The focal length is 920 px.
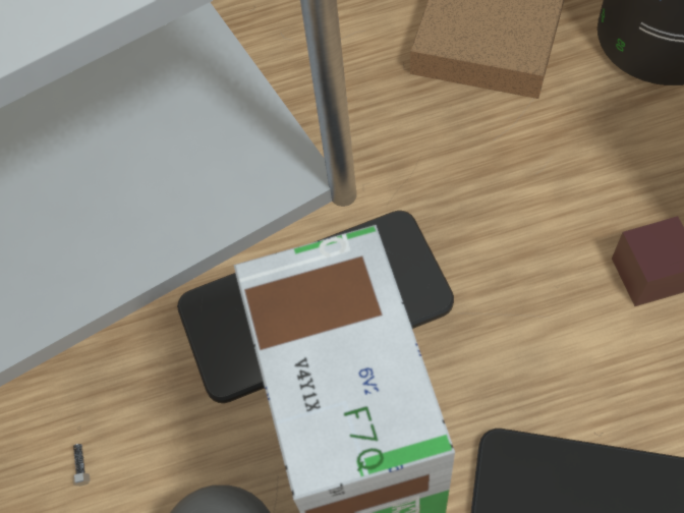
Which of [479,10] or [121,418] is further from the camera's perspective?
[479,10]

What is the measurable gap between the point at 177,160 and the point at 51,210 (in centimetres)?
8.0

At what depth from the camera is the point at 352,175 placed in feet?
1.715

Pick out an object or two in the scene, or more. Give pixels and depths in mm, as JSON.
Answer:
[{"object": "box", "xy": [346, 379], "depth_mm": 323}, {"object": "block", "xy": [657, 261], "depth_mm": 482}, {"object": "bolt", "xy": [79, 467], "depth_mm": 477}]

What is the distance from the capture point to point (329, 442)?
0.314 m

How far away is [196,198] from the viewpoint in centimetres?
53.8

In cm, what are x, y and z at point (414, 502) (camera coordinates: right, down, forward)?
(2.8, 9.6, 36.0)

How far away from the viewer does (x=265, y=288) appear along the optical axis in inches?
13.46

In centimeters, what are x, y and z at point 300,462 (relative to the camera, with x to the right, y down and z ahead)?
(-1.4, 7.0, 31.1)

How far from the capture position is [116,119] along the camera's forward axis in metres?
0.569

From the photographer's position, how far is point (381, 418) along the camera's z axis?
1.037 ft

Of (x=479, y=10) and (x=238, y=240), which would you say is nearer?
(x=238, y=240)

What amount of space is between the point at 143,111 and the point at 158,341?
151 mm

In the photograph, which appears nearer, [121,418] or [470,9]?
[121,418]

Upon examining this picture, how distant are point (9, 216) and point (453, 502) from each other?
303 millimetres

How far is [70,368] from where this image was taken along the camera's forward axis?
1.671 feet

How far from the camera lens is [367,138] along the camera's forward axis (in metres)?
0.566

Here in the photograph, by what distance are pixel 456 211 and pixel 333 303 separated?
218mm
